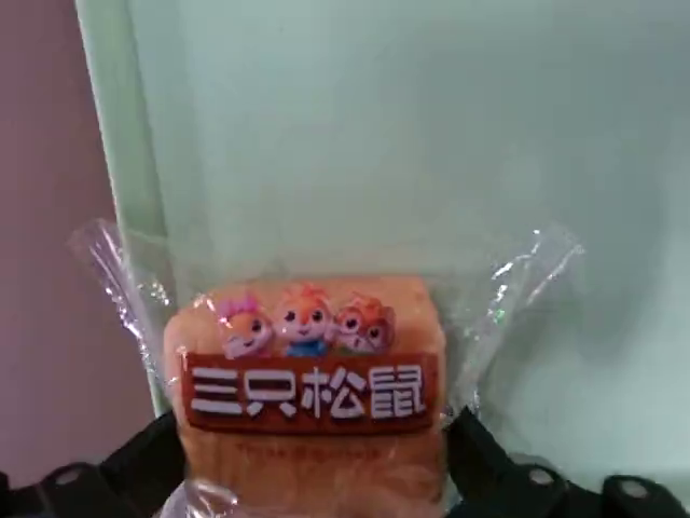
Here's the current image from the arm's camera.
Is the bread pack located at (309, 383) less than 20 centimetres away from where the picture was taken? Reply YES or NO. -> YES
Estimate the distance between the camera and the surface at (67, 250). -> 14.5 centimetres
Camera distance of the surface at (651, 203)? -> 13.3 centimetres
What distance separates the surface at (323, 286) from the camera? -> 11.3 centimetres
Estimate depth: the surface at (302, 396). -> 10.5 centimetres
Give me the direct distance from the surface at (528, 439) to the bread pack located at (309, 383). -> 9.6 centimetres
